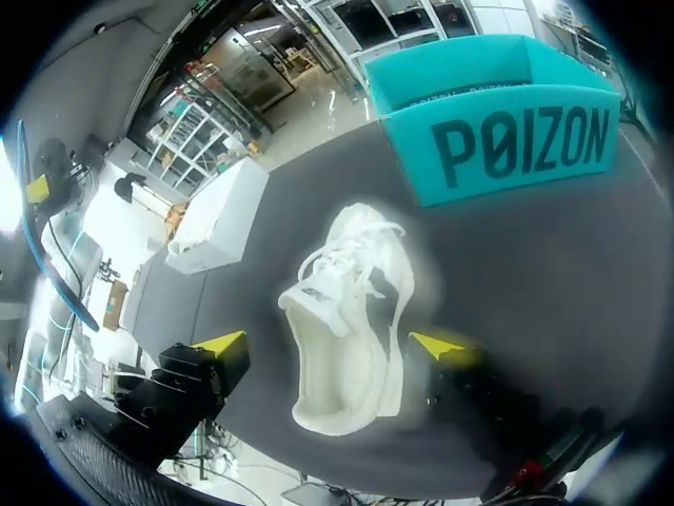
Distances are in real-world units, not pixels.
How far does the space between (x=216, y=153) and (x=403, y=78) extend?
13.755 feet

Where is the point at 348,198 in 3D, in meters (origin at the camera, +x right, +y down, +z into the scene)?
(0.033, -0.103, 0.395)

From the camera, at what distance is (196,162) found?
3456 mm

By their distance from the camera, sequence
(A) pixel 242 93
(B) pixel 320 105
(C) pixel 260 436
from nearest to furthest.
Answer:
(C) pixel 260 436 < (B) pixel 320 105 < (A) pixel 242 93

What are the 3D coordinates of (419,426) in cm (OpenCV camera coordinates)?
(10.1, 19.1, 17.9)

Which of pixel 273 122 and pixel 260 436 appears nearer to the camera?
pixel 260 436

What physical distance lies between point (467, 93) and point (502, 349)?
264 mm

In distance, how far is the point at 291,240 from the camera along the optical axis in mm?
428

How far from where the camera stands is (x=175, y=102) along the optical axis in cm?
298.9

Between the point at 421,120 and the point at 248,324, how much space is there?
0.428 m

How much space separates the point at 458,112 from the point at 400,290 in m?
0.207

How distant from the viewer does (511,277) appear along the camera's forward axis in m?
0.194

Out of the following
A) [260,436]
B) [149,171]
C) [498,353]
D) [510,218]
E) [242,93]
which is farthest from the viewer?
[242,93]

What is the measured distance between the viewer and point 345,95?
255.5cm

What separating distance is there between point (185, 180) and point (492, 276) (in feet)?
18.580

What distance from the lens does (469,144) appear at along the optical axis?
7.55 inches

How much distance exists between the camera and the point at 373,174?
387 millimetres

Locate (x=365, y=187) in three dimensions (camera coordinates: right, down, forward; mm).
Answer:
(65, -123, 383)

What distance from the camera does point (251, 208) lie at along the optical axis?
21.69 inches

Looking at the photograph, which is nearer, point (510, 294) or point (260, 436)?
point (510, 294)

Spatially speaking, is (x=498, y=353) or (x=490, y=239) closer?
(x=498, y=353)

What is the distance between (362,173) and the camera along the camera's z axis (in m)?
0.404

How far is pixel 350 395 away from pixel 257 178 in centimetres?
58.2
